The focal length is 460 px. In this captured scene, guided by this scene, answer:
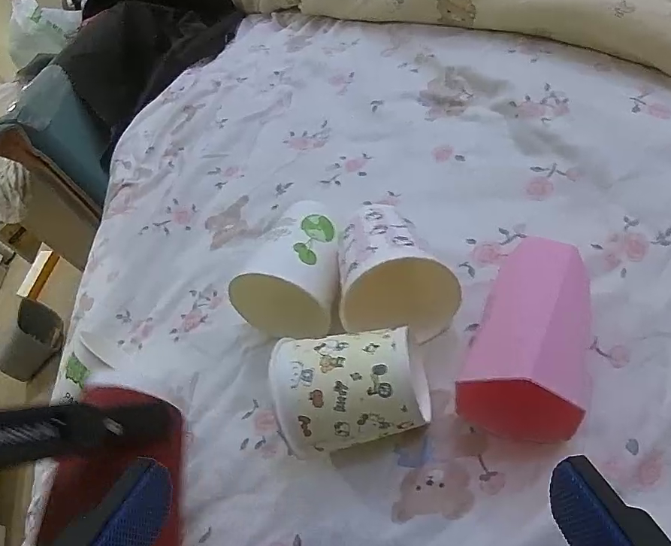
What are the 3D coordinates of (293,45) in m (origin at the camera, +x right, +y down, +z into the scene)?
(-0.068, -0.354, 0.656)

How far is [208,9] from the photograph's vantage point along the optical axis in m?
1.040

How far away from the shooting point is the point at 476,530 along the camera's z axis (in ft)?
0.626

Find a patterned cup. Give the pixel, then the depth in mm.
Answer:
[394,274], 242 mm

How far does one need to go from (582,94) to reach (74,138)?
26.31 inches

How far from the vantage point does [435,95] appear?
43.0 cm

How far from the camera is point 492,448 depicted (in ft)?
0.711

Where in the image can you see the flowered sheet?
(641, 190)

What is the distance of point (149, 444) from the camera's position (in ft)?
0.625

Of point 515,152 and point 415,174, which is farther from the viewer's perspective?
point 415,174

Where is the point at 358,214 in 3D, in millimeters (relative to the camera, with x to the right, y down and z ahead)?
(14, -37, 294)

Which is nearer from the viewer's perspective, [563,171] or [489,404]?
[489,404]

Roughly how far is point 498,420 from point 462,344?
0.064 meters

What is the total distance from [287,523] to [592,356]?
0.199 metres

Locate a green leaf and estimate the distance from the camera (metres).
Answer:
[318, 228], 0.311 metres

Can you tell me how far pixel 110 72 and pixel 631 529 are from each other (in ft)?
3.027

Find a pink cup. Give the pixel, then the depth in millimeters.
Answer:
(529, 341), 189 millimeters

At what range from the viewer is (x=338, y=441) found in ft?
0.742

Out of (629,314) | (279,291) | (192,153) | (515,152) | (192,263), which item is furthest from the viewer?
(192,153)

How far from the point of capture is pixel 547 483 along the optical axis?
0.629 feet

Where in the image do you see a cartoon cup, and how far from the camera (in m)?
(348, 394), 0.217 m

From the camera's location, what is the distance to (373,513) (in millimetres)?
222
